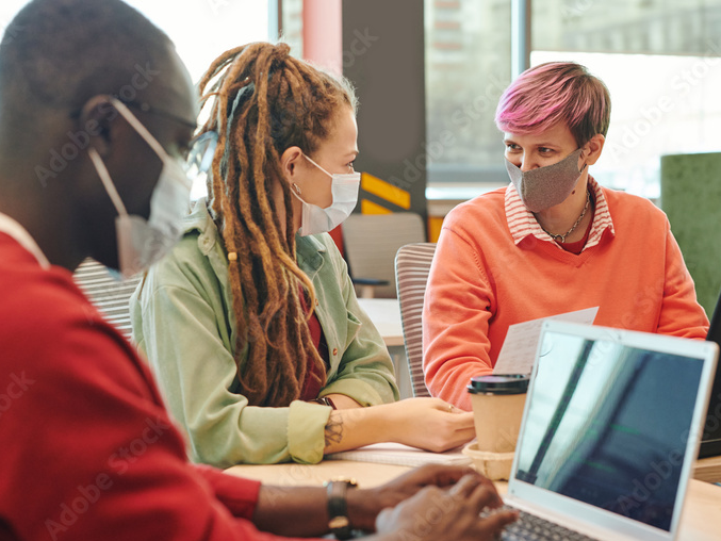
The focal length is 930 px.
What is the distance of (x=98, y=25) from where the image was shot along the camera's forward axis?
33.9 inches

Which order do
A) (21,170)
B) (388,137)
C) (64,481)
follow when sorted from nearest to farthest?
1. (64,481)
2. (21,170)
3. (388,137)

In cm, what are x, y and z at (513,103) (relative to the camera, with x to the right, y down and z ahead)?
(32, -35, 195)

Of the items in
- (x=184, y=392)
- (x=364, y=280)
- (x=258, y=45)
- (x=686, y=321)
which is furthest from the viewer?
(x=364, y=280)

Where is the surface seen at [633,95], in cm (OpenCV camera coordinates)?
(204, -131, 698)

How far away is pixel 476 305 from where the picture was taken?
1.89m

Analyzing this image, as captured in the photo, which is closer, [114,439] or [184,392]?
[114,439]

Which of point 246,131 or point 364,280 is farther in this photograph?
point 364,280

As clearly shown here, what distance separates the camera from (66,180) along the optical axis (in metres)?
0.85

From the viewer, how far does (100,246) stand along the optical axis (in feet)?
2.92

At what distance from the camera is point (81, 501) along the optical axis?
2.28ft

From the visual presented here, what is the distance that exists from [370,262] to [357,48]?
1.34m

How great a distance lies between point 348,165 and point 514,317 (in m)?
0.52

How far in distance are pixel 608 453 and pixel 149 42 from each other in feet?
2.02

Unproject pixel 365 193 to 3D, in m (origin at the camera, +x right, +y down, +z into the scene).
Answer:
(0.03, -0.47, 5.70)

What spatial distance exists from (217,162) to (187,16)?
4202mm

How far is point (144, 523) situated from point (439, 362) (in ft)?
3.70

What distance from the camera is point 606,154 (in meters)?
6.80

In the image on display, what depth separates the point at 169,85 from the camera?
899mm

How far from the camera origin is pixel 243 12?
18.9 feet

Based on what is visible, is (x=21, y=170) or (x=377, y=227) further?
(x=377, y=227)

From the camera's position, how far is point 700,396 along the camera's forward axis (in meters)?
0.87

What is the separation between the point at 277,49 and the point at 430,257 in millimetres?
824
